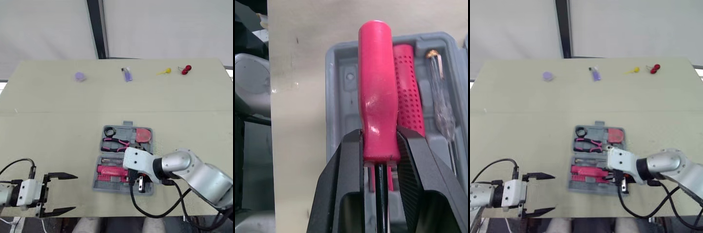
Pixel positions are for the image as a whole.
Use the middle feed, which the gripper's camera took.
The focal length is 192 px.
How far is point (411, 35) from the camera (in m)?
0.178
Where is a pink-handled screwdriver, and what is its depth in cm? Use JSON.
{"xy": [377, 111], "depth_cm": 9.2}
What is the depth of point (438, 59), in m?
0.172
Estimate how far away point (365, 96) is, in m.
0.095
